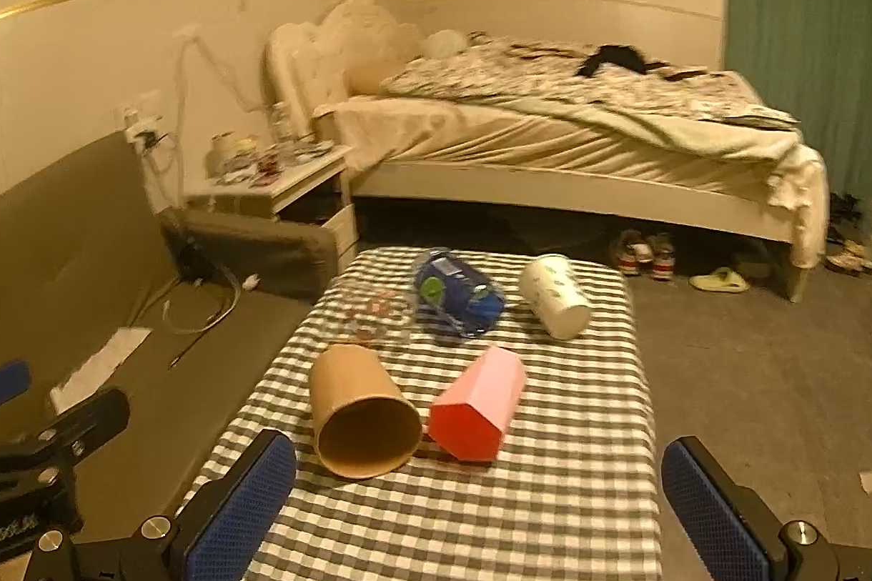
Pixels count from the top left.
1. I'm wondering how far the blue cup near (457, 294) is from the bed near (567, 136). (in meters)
Roughly 1.112m.
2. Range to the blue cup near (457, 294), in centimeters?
47.9cm.
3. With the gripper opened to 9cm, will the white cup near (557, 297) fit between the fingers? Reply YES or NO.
YES
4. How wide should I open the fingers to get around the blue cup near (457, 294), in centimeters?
Something like 11.4cm.
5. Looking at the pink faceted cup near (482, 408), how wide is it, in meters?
Maybe 0.058m.
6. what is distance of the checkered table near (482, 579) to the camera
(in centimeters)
27.0cm, roughly.
